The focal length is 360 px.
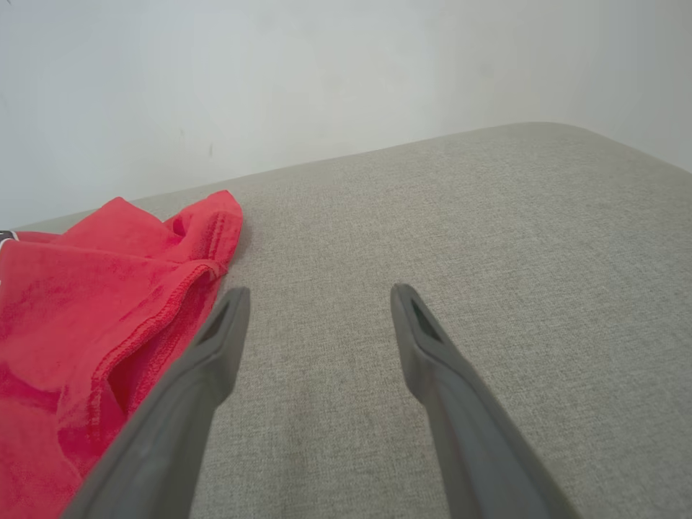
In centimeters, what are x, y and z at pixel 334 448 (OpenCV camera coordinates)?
(-0.4, 8.0, 14.4)

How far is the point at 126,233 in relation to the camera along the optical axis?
0.807ft

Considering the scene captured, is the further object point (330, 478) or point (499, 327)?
point (499, 327)

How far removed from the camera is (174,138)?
0.565 metres

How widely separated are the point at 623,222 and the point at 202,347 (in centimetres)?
27.6

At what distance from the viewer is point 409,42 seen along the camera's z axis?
535 millimetres

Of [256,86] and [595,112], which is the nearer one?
[256,86]

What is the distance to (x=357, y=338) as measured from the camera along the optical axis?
186 millimetres

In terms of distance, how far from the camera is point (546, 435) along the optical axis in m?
0.139

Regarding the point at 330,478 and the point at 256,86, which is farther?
the point at 256,86

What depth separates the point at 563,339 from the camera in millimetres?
173

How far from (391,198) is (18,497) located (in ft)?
0.952

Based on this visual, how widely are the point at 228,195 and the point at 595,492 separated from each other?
296mm

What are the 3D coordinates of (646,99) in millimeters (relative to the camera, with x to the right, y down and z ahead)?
(504, -269, 607)

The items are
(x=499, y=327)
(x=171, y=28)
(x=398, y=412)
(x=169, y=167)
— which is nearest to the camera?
(x=398, y=412)

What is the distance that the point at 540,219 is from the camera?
25.4cm

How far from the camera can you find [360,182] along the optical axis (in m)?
0.345

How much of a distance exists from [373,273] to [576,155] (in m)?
0.255

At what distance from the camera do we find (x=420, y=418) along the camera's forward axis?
0.492 ft

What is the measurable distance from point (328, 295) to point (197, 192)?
253mm

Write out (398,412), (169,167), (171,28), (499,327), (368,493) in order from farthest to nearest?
(169,167)
(171,28)
(499,327)
(398,412)
(368,493)

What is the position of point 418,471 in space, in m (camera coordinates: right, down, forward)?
(0.029, 0.084, 0.134)

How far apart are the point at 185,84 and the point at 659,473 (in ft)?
2.085
